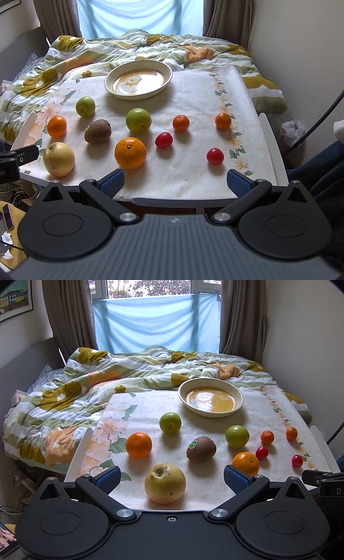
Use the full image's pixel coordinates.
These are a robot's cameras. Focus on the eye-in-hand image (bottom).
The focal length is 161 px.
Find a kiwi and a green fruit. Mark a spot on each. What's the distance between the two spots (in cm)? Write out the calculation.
Kiwi: at (201, 448), depth ~ 30.6 cm
Green fruit: at (170, 422), depth ~ 35.7 cm
Difference across the image ~ 8.0 cm
Depth difference = 35.7 - 30.6 = 5.1 cm
Total distance = sqrt(difference across the image**2 + depth difference**2) = sqrt(8.0**2 + 5.1**2) = 9.5 cm
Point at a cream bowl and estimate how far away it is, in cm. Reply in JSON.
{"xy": [212, 400], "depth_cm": 47.1}
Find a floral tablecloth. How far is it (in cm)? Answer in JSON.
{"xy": [150, 409], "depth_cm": 45.6}
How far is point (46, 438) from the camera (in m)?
0.64
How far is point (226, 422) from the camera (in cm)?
40.7
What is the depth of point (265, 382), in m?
0.91
